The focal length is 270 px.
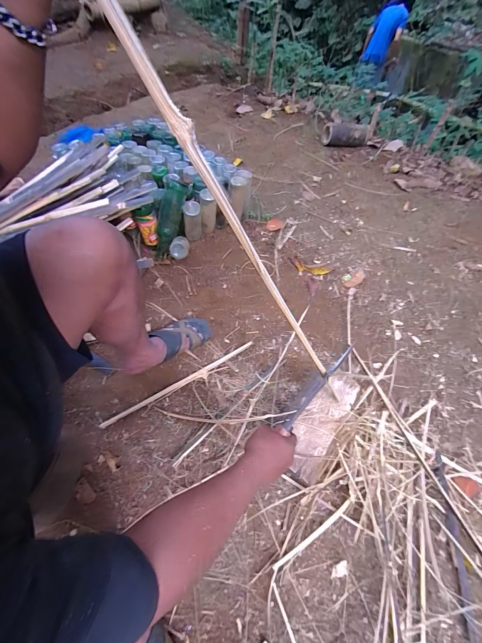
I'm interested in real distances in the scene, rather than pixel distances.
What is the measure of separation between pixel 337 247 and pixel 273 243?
268 mm

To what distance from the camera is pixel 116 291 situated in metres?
0.48

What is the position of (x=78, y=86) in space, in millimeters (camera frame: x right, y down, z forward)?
(-1216, -1758, 2034)

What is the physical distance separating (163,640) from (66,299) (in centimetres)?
65.4

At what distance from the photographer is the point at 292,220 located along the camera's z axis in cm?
118.4

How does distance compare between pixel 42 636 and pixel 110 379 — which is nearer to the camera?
pixel 42 636

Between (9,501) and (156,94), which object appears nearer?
(9,501)

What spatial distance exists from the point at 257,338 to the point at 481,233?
43.92 inches

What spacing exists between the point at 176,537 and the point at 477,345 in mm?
1040

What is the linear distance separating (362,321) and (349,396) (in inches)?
14.05

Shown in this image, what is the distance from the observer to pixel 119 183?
2.882ft

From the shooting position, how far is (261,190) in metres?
1.28

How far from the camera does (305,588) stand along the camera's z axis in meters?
0.59

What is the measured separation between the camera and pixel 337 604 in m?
0.58

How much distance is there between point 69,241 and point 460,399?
1.04m

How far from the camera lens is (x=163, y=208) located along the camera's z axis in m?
0.88

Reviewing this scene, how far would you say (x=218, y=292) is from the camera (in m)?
0.95

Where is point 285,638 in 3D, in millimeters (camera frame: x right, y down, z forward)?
(90, 639, 547)

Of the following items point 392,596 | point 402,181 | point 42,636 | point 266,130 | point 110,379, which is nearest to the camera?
point 42,636

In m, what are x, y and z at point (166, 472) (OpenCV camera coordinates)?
(-0.187, 0.382, 0.686)

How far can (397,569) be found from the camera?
0.60 metres

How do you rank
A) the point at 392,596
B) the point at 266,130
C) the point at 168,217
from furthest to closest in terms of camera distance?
the point at 266,130
the point at 168,217
the point at 392,596

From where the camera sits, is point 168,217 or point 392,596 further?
point 168,217
